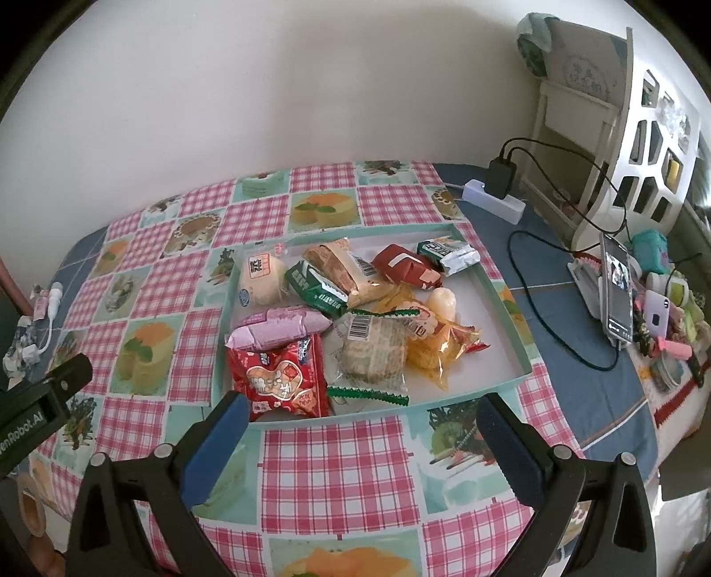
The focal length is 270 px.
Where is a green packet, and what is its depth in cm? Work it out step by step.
Pixel: (318, 291)
Edge pixels: (306, 303), (326, 279)
Span in pixels = sqrt((326 - 306)^2 + (303 - 279)^2) = 31 px
Actual span: about 2.8 cm
Distance = focal length * actual span / span in pixels = 270 * 2.8 / 31 = 24.4 cm
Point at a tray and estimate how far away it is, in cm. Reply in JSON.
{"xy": [489, 333], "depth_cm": 26.8}
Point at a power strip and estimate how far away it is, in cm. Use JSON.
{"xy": [493, 202], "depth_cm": 40.2}
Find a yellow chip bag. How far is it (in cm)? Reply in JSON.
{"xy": [438, 349], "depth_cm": 21.6}
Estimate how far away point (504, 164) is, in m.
0.35
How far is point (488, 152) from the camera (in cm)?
51.6
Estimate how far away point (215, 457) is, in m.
0.07
